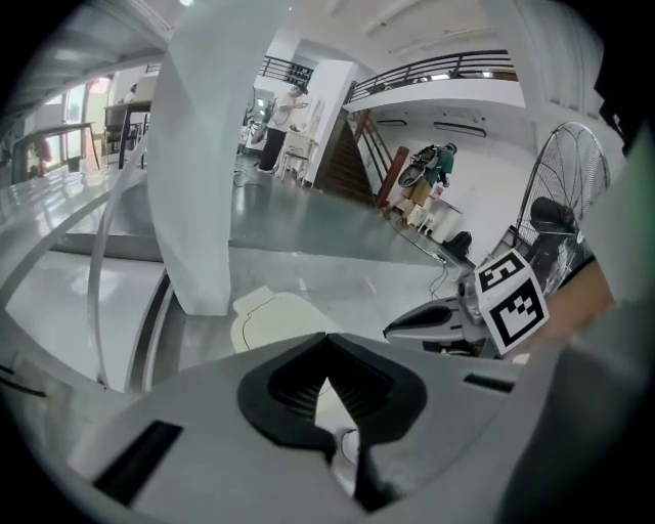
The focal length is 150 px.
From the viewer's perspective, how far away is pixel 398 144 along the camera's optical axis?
3.73 metres

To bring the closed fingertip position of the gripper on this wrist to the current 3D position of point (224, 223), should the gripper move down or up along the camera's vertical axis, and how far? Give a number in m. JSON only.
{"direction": "up", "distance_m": 0.183}

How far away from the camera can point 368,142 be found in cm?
346.8

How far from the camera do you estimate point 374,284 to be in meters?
1.17

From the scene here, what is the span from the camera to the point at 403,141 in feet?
11.70

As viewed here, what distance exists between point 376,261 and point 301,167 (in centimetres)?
225.1

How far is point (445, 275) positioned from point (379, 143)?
11.642 feet

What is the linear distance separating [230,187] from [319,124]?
2.46 m

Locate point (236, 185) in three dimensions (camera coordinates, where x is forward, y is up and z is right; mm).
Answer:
(1359, 733, -903)

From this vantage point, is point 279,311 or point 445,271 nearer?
point 279,311

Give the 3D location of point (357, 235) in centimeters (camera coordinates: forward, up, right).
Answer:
(127.5, 18.3, 27.0)

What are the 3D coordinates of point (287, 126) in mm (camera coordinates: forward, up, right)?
(2090, 2217, -650)

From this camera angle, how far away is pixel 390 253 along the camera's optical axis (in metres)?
1.23

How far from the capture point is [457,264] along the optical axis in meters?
1.94

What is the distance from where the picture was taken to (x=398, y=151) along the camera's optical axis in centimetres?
242.3

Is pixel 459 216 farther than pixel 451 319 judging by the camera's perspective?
Yes

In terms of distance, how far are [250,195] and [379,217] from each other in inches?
71.26

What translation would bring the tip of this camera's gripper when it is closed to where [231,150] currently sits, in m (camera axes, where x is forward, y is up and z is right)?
(0.277, 0.394, -0.307)

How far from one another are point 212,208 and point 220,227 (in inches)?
4.44

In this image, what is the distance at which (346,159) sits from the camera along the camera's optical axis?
3198 mm

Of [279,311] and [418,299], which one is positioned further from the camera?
[418,299]

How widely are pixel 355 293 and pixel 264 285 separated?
65.3 cm

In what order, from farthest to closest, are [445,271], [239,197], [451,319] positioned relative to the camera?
1. [445,271]
2. [239,197]
3. [451,319]

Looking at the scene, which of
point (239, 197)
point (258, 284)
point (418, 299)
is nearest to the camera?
point (258, 284)

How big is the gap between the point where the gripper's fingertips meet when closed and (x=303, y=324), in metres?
0.28

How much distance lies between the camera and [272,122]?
1.94 metres

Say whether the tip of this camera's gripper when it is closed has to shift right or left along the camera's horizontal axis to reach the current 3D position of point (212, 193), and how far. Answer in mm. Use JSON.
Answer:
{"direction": "left", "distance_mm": 313}
